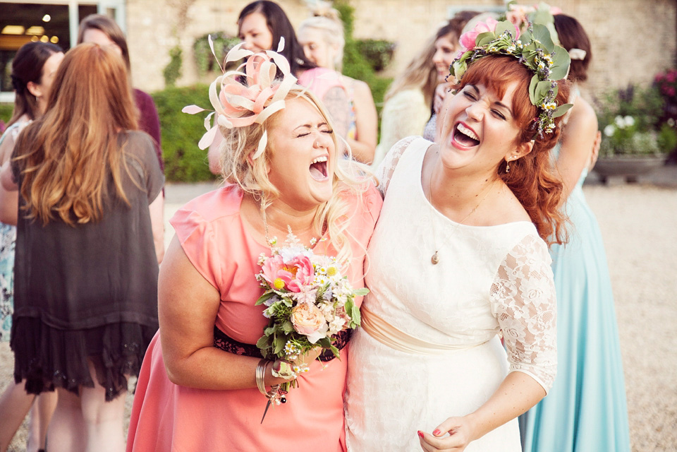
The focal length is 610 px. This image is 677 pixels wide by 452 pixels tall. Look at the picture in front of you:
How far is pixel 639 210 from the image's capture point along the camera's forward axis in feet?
35.5

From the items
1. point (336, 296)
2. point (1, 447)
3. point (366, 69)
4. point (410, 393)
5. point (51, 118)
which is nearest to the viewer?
point (336, 296)

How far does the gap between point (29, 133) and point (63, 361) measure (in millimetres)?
1105

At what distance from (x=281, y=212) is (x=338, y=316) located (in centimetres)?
45

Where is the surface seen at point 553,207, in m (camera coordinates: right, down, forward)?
(0.78, -0.07, 2.20)

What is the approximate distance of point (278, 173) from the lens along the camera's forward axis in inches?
78.8

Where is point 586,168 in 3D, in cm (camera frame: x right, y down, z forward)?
(131, -30, 321)

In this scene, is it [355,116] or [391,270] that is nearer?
[391,270]

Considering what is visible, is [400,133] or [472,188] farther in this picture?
[400,133]

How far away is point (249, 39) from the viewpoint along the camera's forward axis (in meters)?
3.86

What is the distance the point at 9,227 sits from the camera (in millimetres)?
3652

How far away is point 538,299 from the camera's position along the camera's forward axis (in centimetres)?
192

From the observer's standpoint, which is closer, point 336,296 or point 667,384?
point 336,296

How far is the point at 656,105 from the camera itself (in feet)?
47.3

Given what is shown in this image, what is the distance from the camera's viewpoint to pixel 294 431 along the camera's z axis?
2012 mm

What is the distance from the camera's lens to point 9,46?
12094 millimetres

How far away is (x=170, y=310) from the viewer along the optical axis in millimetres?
1897

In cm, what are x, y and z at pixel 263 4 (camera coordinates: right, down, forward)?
(-48, -140, 386)

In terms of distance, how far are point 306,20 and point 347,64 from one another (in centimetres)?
927

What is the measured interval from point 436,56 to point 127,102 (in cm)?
226

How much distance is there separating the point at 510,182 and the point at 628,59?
15.3 m

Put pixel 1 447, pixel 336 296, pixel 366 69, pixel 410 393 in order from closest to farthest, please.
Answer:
1. pixel 336 296
2. pixel 410 393
3. pixel 1 447
4. pixel 366 69

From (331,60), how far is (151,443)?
3.28 m
